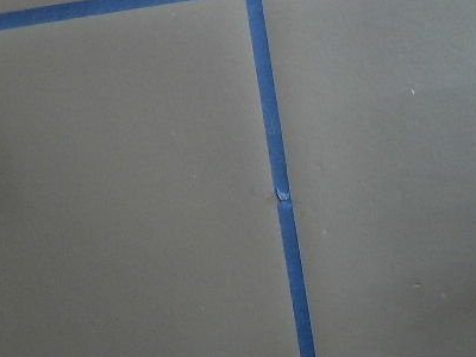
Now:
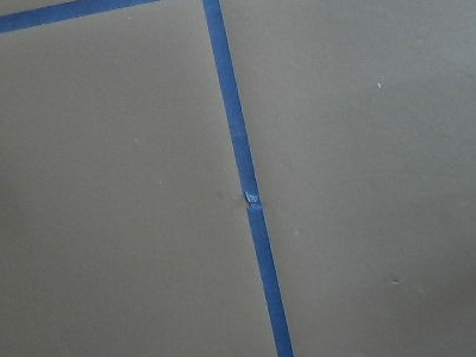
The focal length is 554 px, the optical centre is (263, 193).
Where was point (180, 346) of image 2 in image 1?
[205, 337]
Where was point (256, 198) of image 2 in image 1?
[287, 196]
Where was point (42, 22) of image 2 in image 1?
[87, 13]
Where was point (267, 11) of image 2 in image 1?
[307, 14]
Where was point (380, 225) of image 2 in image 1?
[406, 228]
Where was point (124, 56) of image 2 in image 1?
[166, 51]
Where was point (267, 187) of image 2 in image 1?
[298, 186]
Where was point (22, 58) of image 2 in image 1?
[65, 48]
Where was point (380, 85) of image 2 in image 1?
[413, 91]
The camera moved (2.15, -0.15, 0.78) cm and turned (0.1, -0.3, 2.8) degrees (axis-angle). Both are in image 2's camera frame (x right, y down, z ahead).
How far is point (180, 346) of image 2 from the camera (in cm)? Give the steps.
Same point in image 1: (205, 337)
Lens distortion: small
Corrected for the turn = (205, 337) rotated by (-0.1, 0.3, -2.8) degrees = (215, 341)
Shift in x = 215 - 180 = 35 px
Pixels from centre = 215 - 263 = -48 px
Depth = (focal length · move right - pixels from centre · move ahead) / shift = (554 · 2.15 - (-48) · 0.78) / 35 = (1191.1 - (-37.44)) / 35 = 1228.54 / 35 = 35.1 cm
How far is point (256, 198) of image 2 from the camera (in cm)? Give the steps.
Same point in image 1: (287, 196)
Lens distortion: small
Corrected for the turn = (287, 196) rotated by (-0.1, 0.3, -2.8) degrees = (290, 196)
Shift in x = 290 - 256 = 34 px
Pixels from centre = 290 - 263 = 27 px
Depth = (focal length · move right - pixels from centre · move ahead) / shift = (554 · 2.15 - 27 · 0.78) / 34 = (1191.1 - 21.06) / 34 = 1170.04 / 34 = 34.4 cm
